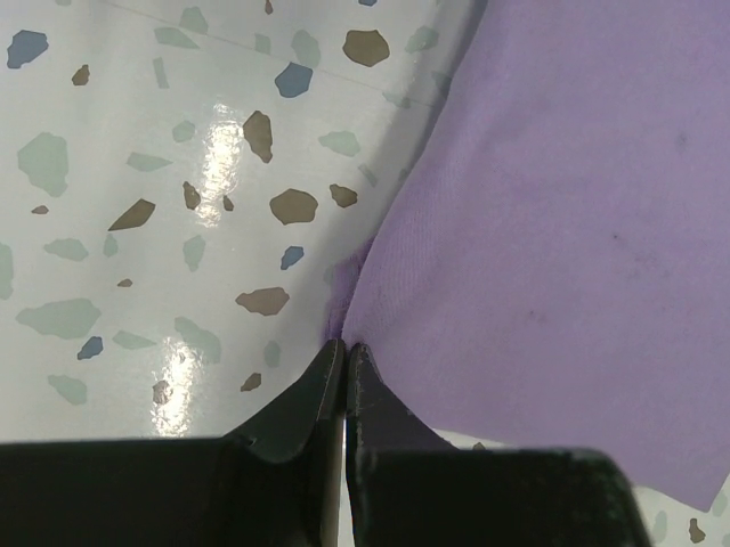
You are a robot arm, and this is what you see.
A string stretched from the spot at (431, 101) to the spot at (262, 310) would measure 11 cm.
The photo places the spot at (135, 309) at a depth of 17 cm.
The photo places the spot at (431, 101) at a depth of 19 cm.
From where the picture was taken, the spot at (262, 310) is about 18 cm away.
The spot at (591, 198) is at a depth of 20 cm.
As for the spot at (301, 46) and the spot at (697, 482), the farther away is the spot at (697, 482).
